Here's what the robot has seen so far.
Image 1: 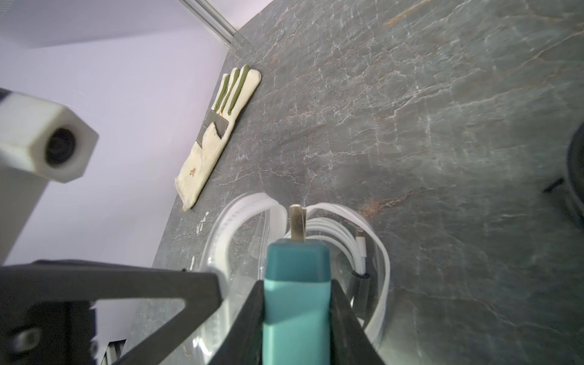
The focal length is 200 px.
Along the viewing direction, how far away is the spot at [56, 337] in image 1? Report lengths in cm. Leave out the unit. 8
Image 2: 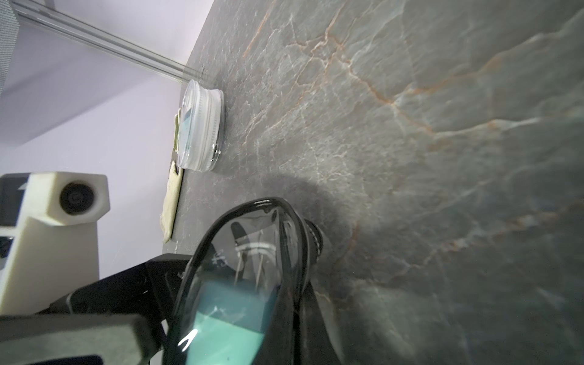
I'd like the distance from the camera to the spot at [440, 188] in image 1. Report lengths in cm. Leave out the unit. 13
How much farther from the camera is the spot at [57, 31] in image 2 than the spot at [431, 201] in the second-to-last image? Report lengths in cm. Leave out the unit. 33
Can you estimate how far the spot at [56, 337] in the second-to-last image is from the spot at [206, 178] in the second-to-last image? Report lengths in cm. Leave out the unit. 29
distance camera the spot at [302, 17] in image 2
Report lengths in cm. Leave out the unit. 14
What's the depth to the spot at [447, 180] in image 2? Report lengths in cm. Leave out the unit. 7
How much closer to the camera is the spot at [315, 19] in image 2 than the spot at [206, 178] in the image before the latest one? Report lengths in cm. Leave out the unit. 22
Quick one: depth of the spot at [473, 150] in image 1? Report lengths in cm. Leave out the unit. 12
